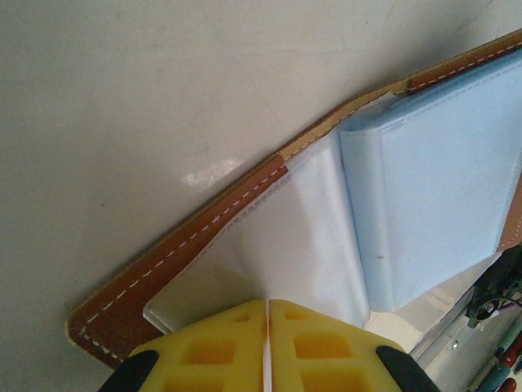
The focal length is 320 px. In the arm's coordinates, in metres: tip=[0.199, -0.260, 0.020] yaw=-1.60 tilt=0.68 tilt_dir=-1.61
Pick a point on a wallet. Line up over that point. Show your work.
Wallet: at (395, 193)
Spot straight below the gripper: (255, 304)
Error right in the image ≈ 0.039 m
Error up in the image ≈ 0.031 m
Image right, in the arm's axes = (cos(yaw), sin(yaw)) = (cos(-1.60), sin(-1.60)) = (-0.029, -1.000)
Image up, in the arm's axes = (-sin(yaw), cos(yaw)) = (1.000, -0.029)
Move = error right × image right + error up × image up = 0.039 × (-0.029, -1.000) + 0.031 × (1.000, -0.029) = (0.030, -0.040) m
Target = tip + move = (0.199, -0.260) + (0.030, -0.040) = (0.229, -0.300) m
Distance to move = √(0.030² + (-0.040)²) = 0.050 m
Already lined up (within 0.02 m)? 0.050 ≥ 0.02, so no
